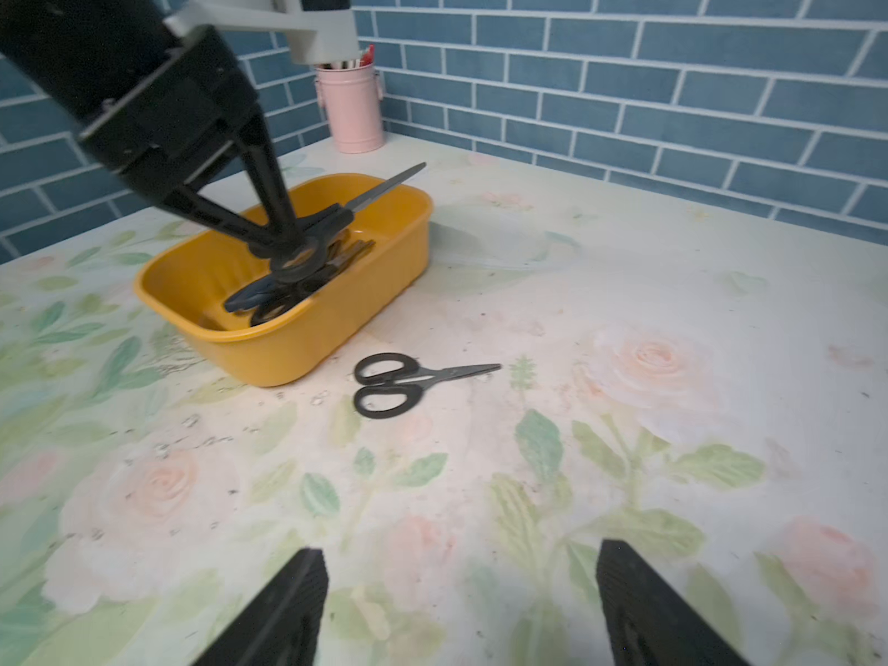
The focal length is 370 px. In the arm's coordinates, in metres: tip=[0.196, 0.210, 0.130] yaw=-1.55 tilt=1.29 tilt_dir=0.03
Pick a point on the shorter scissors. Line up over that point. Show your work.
Shorter scissors: at (378, 384)
Spot straight below the gripper: (464, 662)
Gap right in the picture ≈ -0.065 m
Gap up in the picture ≈ 0.158 m
Picture right, in the arm's axes = (cos(yaw), sin(yaw)) = (cos(-1.55), sin(-1.55)) = (0.021, -1.000)
Picture up, in the arm's axes = (-sin(yaw), cos(yaw)) = (1.000, 0.021)
Move = gap right * picture right + gap up * picture up = -0.065 * (0.021, -1.000) + 0.158 * (1.000, 0.021) = (0.157, 0.068) m
Target = tip + move = (0.196, 0.210) + (0.157, 0.068) = (0.353, 0.278) m
Length of the move = sqrt(0.157^2 + 0.068^2) = 0.171 m
Lined up before the move (within 0.02 m)? 0.171 >= 0.02, so no
